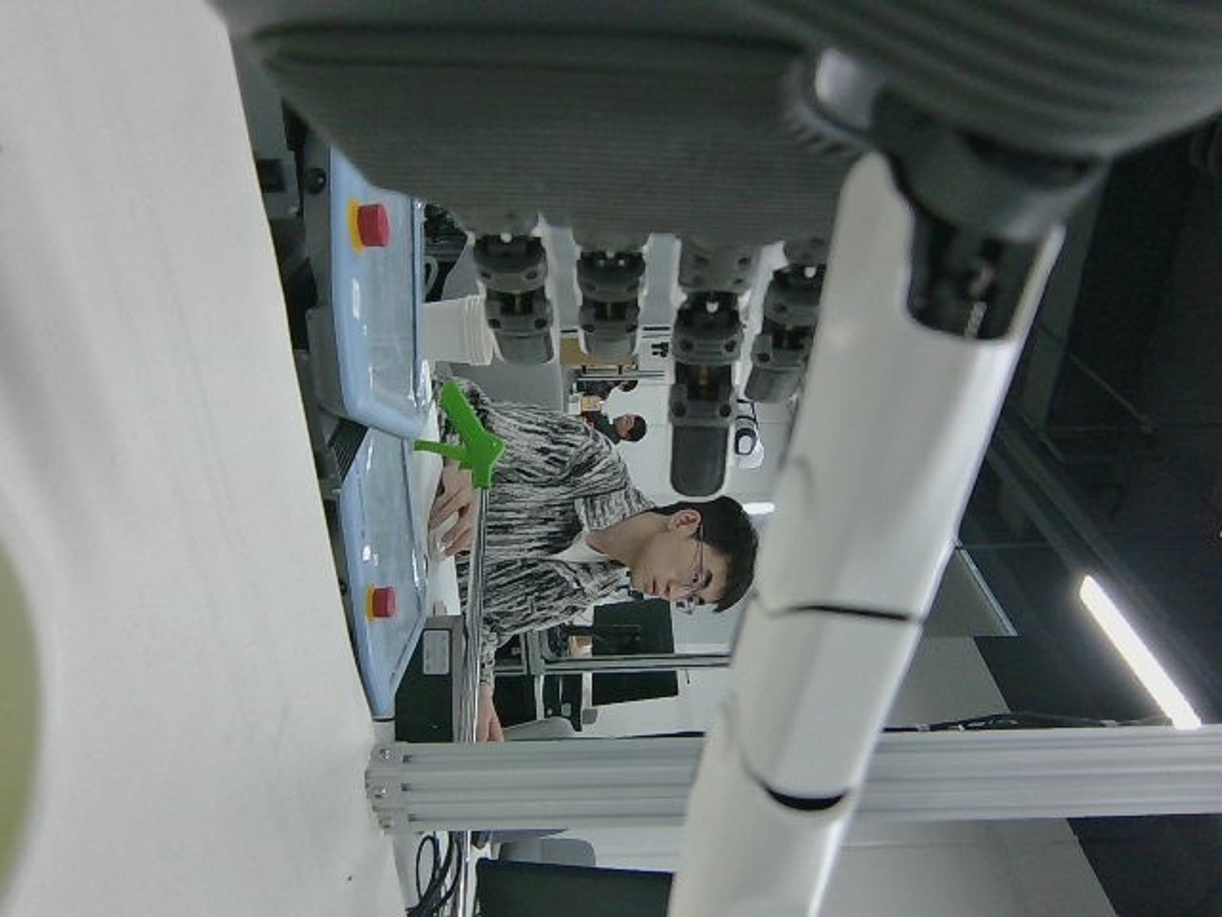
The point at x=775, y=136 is 20.9 cm above the tabletop.
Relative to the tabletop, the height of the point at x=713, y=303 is 21.5 cm.
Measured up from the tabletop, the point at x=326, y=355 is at 0.0 cm.
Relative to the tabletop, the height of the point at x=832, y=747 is 21.9 cm.
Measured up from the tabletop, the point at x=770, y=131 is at 20.9 cm.
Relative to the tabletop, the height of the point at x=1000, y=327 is 22.8 cm.
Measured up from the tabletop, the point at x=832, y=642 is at 21.7 cm.
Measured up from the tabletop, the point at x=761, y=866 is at 21.2 cm.
